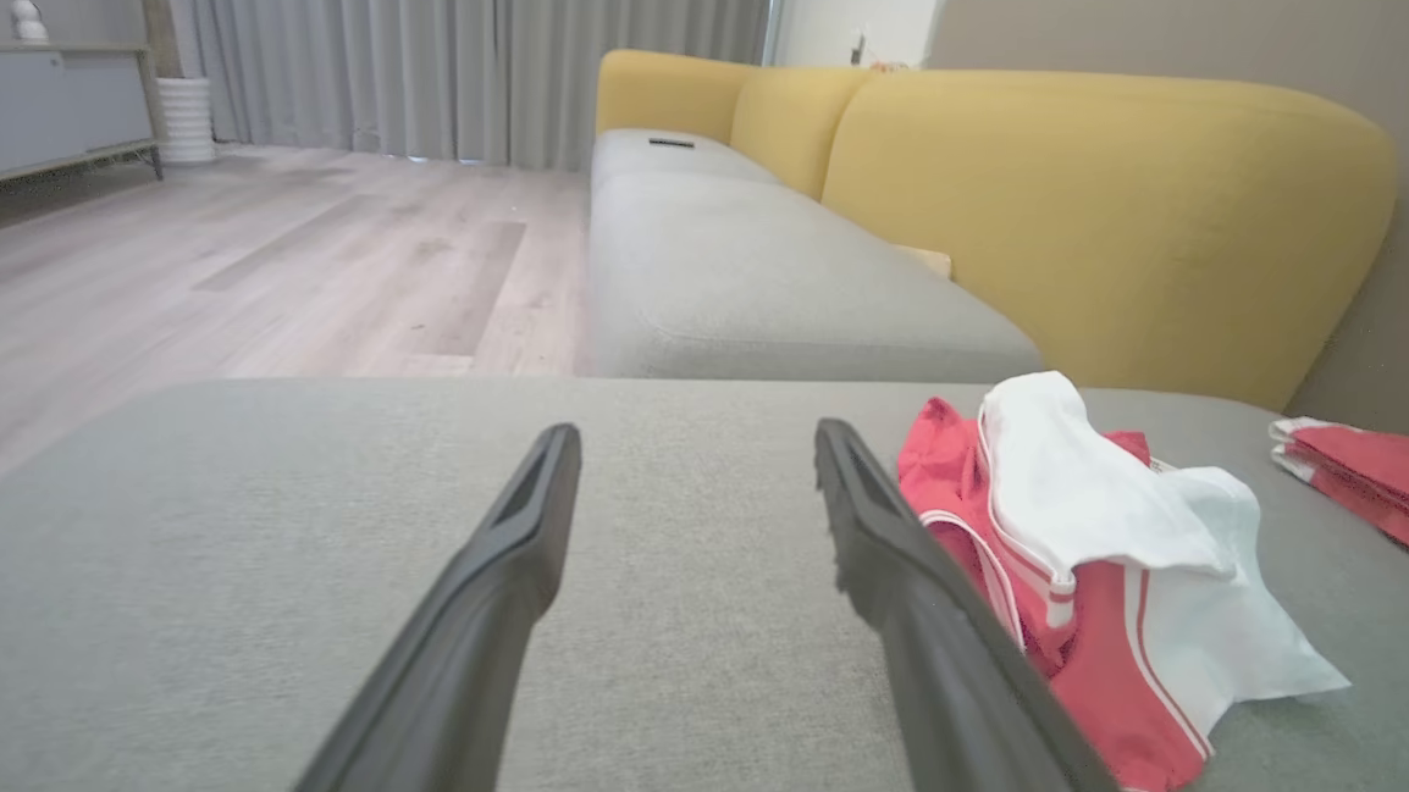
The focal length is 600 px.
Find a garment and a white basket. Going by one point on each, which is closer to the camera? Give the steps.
Garment: at (1109, 553), depth ≈ 23.0 cm
White basket: at (186, 92), depth ≈ 248.6 cm
Compare the depths: 23.0 < 248.6
Answer: garment
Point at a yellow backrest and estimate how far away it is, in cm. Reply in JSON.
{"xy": [1151, 211], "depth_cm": 68.9}
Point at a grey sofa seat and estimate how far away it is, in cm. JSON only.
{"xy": [745, 284], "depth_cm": 75.9}
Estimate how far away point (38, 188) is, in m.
2.063
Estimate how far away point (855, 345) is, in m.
0.702
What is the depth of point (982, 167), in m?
1.005
